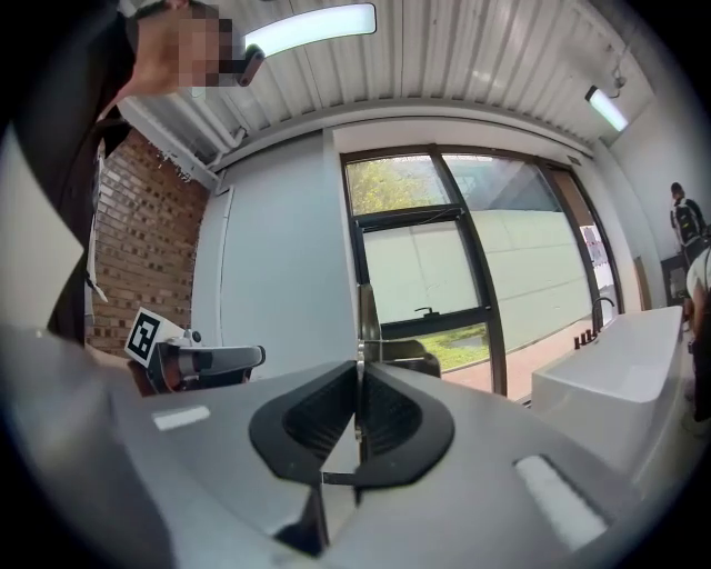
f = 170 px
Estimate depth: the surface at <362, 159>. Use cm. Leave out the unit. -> 140
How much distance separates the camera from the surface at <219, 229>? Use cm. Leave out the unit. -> 112
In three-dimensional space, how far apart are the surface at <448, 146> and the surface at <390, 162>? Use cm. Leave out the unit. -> 64
